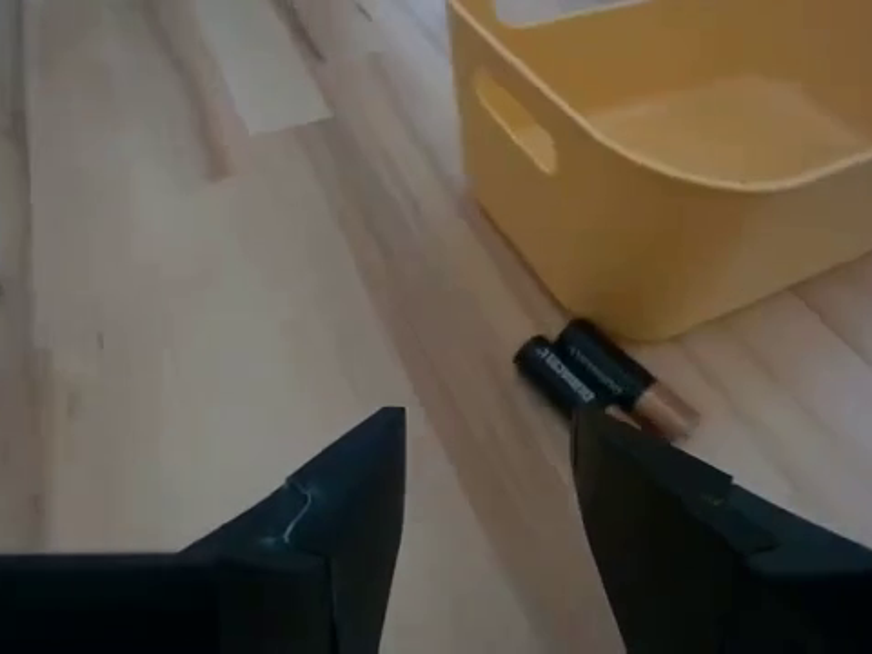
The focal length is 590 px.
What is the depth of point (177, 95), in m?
0.291
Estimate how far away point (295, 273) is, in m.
0.220
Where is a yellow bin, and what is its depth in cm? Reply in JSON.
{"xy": [716, 142], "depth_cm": 26.6}
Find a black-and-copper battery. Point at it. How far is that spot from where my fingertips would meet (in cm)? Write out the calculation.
Where the fingertips would meet: at (484, 431), depth ≈ 10.9 cm
Black-and-copper battery: at (627, 387), depth ≈ 17.7 cm
Ahead = object depth − fingertip depth = 17.7 − 10.9 = 6.8 cm
Right of the fingertips ≈ 5.0 cm
Down from the fingertips ≈ -0.1 cm
Straight-line distance = √(ahead² + right² + down²) = √(6.8² + 5.0² + (-0.1)²) = 8.4 cm
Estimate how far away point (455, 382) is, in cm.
19.2
